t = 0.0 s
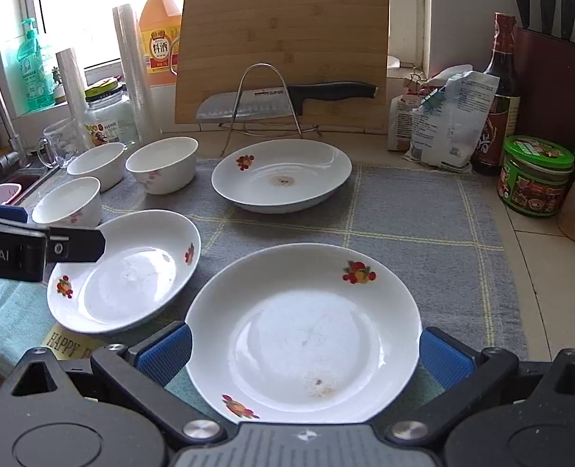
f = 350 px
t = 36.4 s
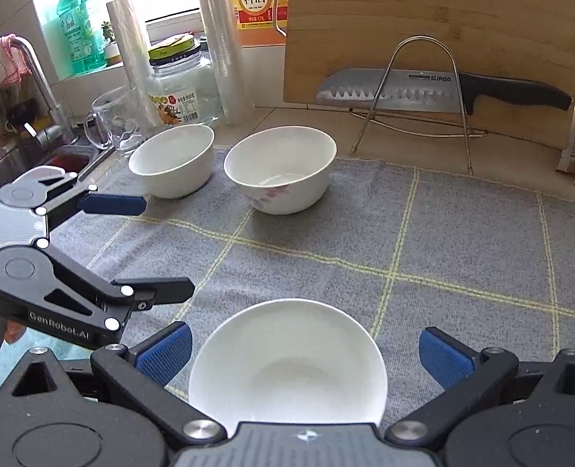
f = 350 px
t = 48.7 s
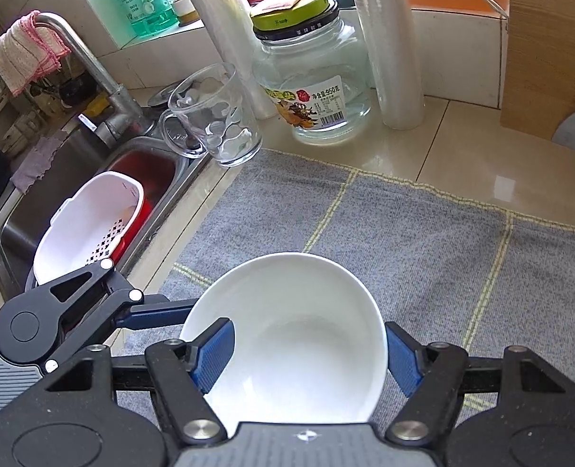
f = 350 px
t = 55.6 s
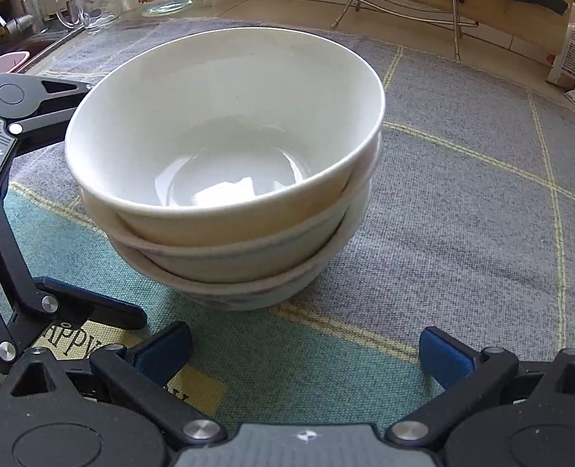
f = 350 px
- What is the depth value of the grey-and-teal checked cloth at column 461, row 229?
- About 184 mm
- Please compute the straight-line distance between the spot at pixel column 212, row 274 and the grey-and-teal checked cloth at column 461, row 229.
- About 146 mm
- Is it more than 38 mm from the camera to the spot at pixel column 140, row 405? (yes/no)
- Yes
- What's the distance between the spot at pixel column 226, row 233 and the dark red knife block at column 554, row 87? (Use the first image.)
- About 491 mm
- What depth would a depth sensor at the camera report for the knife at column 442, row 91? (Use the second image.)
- About 337 mm
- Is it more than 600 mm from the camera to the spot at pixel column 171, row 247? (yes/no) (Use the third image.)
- No
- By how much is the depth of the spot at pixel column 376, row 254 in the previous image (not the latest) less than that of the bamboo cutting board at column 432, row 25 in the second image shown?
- 49 mm
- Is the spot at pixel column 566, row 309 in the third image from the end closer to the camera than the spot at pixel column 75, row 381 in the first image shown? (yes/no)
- No
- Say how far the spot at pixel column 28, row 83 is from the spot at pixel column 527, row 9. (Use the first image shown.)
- About 1175 mm
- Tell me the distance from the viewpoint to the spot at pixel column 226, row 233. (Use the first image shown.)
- About 409 mm
